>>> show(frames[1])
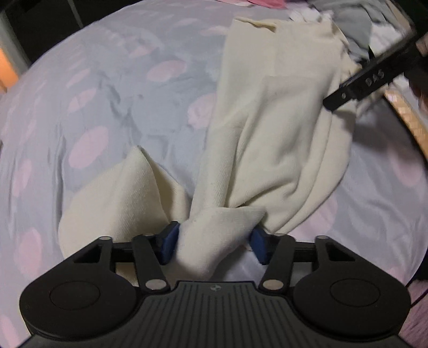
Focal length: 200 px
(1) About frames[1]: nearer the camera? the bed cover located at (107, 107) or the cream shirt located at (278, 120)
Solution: The cream shirt
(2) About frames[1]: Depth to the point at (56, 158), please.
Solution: 8.9 inches
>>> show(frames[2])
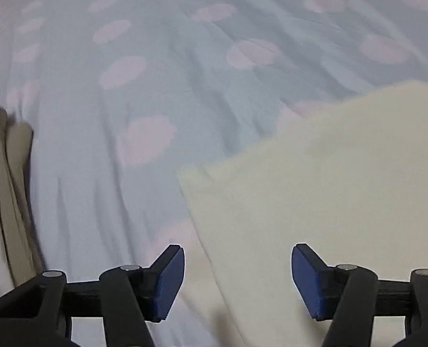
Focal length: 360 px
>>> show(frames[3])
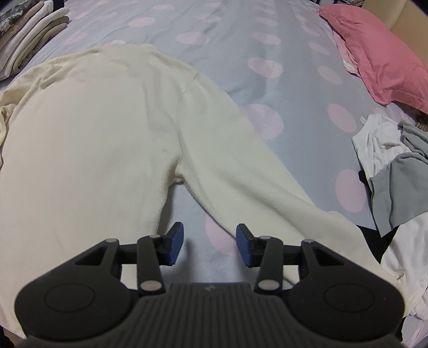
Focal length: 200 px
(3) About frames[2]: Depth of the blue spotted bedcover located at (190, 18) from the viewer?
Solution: 21.0 inches
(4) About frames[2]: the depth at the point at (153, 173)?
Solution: 13.4 inches
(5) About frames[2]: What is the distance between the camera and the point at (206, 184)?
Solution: 12.6 inches
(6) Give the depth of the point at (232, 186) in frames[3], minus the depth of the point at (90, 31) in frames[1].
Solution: -18.2 inches
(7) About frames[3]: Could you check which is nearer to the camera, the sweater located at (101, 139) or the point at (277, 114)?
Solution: The sweater located at (101, 139)
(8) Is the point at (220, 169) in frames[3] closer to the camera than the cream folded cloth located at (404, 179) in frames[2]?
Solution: Yes
